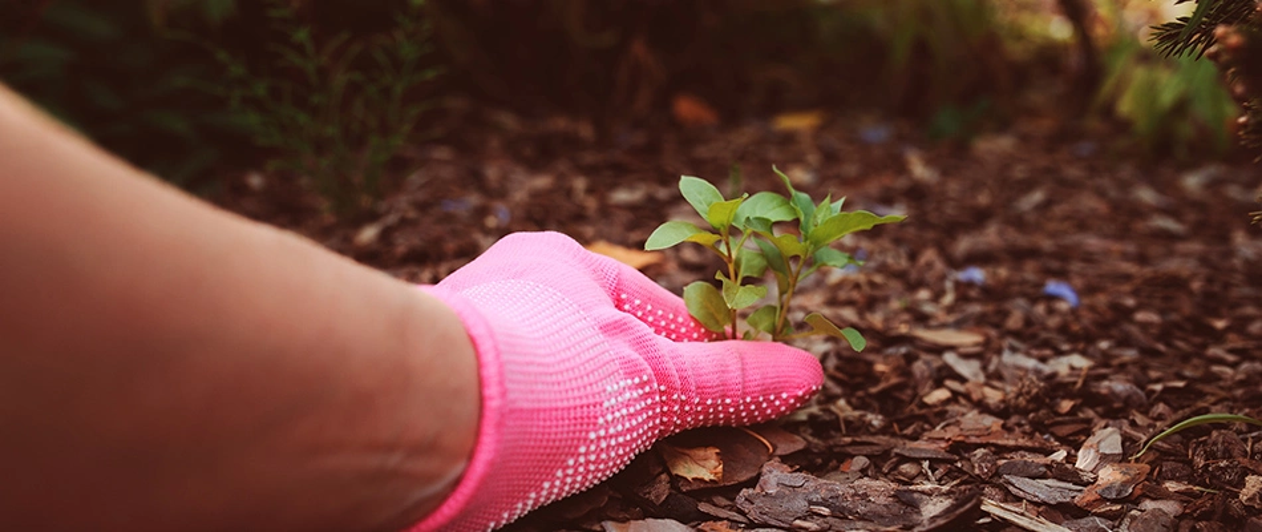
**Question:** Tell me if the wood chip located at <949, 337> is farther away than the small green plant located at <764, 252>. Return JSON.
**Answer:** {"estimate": true}

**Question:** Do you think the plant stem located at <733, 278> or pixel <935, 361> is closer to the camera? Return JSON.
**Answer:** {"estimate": "plant stem located at <733, 278>"}

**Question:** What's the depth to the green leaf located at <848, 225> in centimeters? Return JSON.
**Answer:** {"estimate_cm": 43}

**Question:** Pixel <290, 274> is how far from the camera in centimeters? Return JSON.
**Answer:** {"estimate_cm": 34}

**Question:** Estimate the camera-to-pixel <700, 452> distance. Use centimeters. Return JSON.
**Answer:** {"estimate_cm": 46}

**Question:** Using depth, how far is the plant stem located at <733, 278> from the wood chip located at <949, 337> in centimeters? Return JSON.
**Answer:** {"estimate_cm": 15}

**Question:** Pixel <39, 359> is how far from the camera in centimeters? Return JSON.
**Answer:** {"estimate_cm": 30}

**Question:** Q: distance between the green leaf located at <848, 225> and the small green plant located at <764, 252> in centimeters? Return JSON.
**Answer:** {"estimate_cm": 4}

